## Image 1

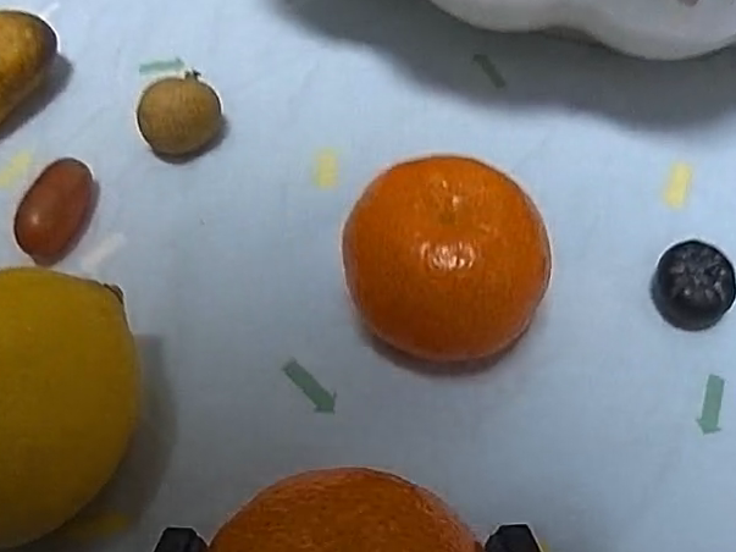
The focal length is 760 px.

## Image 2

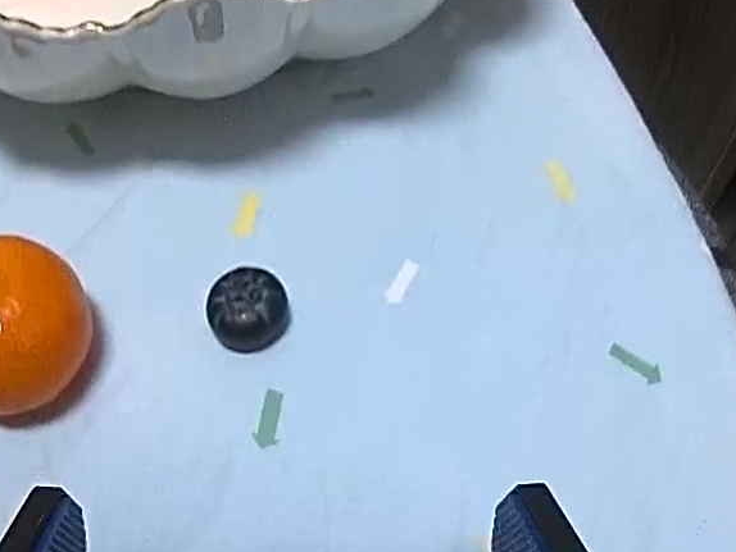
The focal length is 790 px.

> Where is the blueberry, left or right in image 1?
right
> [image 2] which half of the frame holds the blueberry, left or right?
left
